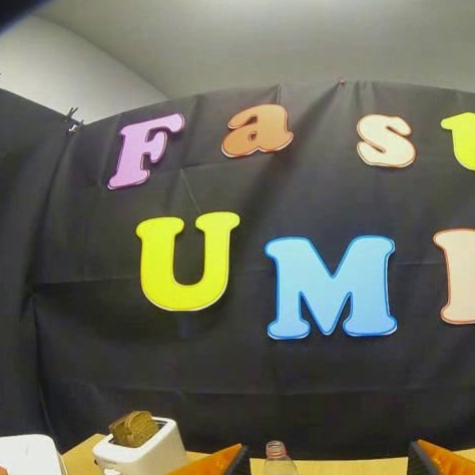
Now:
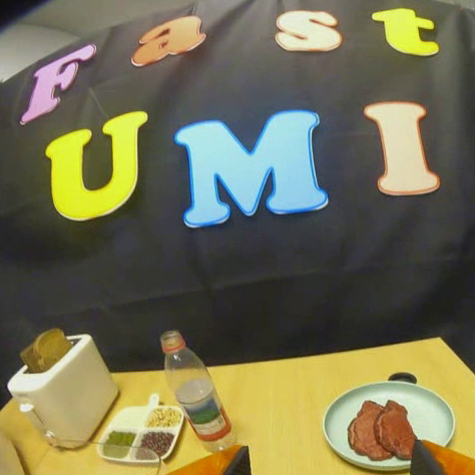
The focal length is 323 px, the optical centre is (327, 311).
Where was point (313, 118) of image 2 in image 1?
[389, 245]
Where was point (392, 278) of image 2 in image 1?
[446, 395]
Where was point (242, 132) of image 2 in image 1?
[325, 253]
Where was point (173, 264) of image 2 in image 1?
[254, 366]
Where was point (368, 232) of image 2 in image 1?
[428, 356]
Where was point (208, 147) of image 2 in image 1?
[295, 265]
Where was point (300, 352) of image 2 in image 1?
[356, 454]
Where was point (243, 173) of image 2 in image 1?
[324, 294]
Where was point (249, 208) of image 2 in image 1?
[327, 329]
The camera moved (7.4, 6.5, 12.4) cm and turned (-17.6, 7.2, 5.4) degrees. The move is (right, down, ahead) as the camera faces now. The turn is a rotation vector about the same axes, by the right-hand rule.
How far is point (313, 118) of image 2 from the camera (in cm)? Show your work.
Match in image 1: (389, 245)
Lens distortion: too large to triangulate
Estimated depth ≈ 67.4 cm
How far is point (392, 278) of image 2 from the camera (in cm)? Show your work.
Match in image 1: (446, 395)
Lens distortion: too large to triangulate
Estimated depth ≈ 81.6 cm
